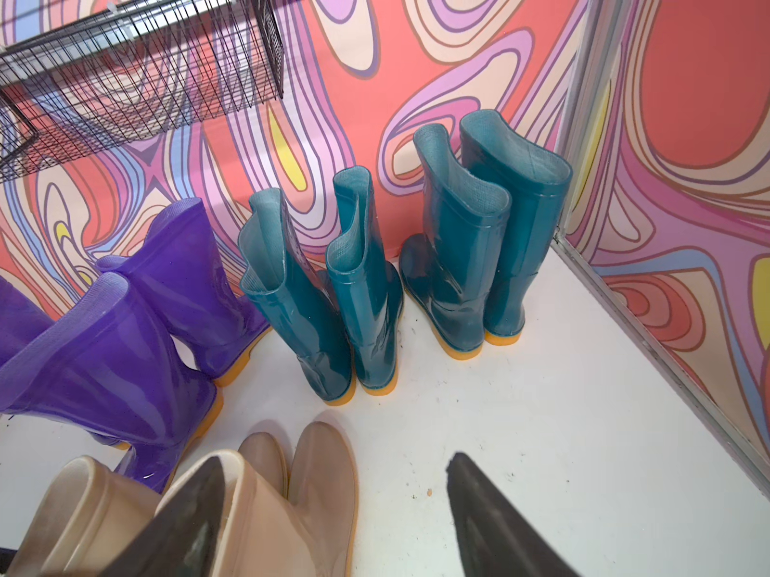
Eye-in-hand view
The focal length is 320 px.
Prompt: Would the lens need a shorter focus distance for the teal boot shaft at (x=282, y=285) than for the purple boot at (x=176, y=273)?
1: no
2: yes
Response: 2

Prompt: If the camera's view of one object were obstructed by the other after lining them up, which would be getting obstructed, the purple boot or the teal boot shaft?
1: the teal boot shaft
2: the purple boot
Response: 2

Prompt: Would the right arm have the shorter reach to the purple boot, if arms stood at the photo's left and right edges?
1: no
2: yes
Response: 1

